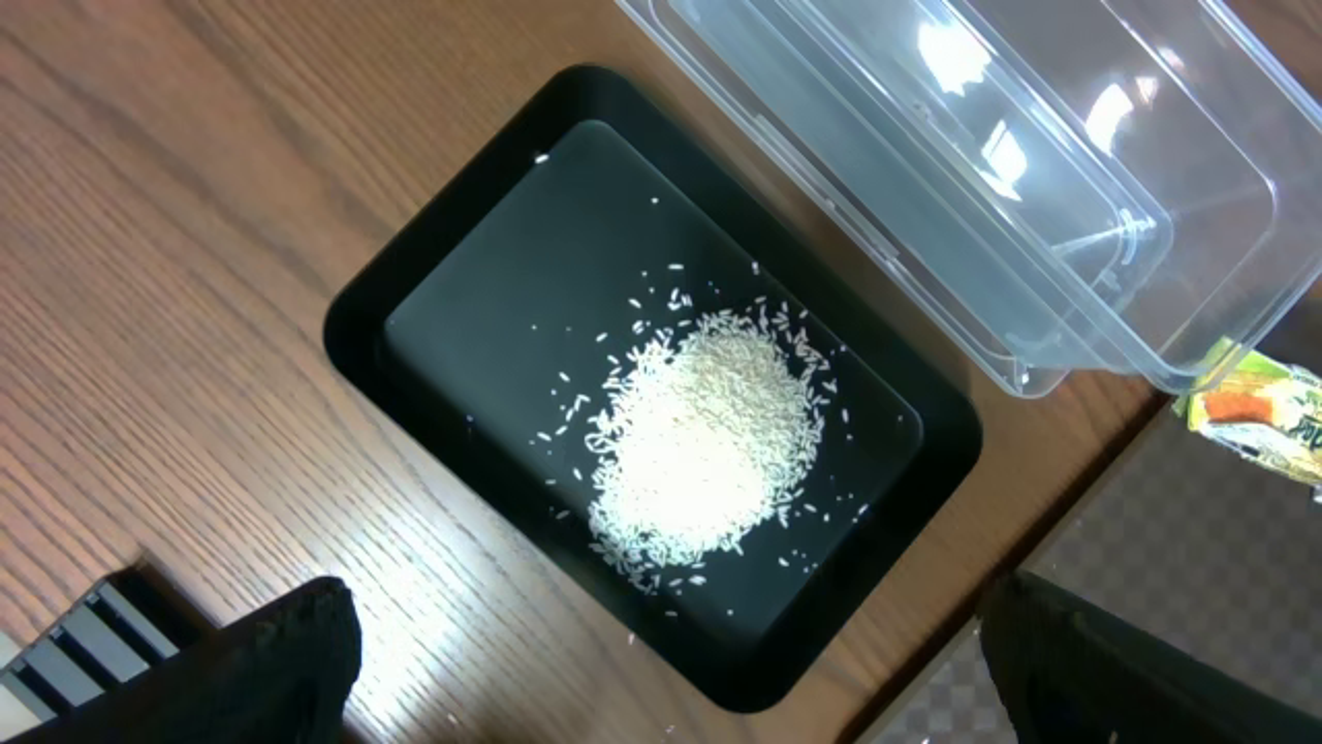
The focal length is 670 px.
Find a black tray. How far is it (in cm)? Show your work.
Pixel: (589, 203)
Edge pixels: (443, 191), (879, 578)
Size in pixels = sqrt((879 - 443)^2 + (578 - 191)^2) = 583 px
True size ≈ 28.7 cm
Depth = focal length * true size / size in pixels = 670 * 28.7 / 583 = 33.0 cm
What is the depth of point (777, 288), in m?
0.356
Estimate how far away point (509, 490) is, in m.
0.337
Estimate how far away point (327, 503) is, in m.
0.330
